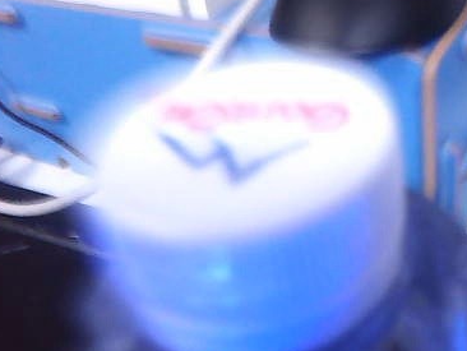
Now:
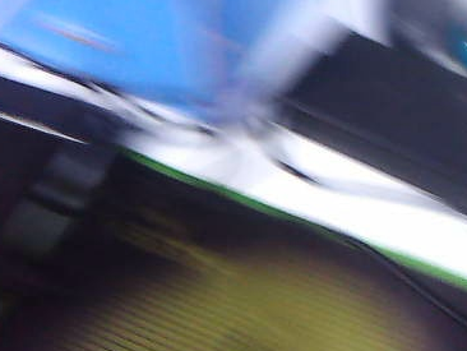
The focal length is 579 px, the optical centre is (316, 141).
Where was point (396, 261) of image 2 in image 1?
out of view
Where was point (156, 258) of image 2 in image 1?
out of view
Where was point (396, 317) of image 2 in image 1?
out of view
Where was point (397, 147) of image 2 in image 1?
out of view
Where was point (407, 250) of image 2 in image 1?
out of view
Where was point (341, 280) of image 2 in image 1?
out of view
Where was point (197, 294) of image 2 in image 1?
out of view
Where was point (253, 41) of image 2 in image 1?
out of view
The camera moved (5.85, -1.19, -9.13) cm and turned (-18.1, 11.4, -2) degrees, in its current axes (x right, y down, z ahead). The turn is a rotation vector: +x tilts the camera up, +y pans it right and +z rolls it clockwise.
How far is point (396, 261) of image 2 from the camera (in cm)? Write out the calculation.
Same point in image 1: out of view, so can't triangulate
Depth ≈ 31.4 cm
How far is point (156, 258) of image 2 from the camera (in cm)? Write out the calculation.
Same point in image 1: out of view, so can't triangulate
Depth ≈ 31.2 cm
